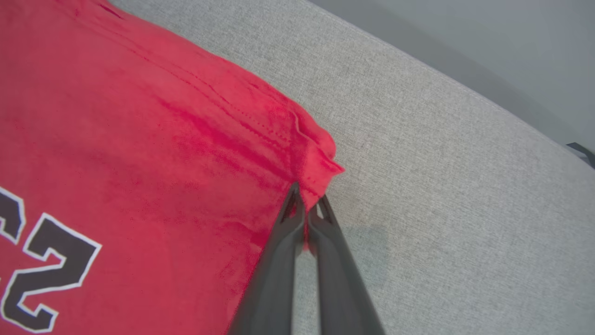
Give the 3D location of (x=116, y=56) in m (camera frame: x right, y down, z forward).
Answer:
(-0.108, -0.065, 0.133)

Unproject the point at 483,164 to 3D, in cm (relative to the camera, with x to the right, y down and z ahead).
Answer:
(14.5, -0.1, 17.4)

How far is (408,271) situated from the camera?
6.38 inches

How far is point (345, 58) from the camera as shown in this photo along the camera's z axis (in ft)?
0.547

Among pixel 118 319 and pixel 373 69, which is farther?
pixel 373 69

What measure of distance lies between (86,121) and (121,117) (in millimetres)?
20

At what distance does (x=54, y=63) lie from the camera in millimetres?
129

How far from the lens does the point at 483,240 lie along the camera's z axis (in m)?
0.171

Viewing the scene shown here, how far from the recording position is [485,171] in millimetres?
174

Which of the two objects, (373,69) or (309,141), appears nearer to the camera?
(309,141)

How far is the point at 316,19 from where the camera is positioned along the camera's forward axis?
0.167 metres

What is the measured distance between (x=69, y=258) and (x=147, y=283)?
1.80 inches

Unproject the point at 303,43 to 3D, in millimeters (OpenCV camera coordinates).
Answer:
(5, -88, 163)

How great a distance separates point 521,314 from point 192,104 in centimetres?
29.7

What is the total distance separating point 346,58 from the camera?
6.58 inches

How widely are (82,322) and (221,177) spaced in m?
0.111

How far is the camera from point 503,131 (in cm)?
18.1

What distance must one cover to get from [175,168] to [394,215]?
0.482ft

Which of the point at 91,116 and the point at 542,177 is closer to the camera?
the point at 91,116

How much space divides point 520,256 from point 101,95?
0.320 metres

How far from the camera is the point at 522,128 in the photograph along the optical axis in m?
0.184
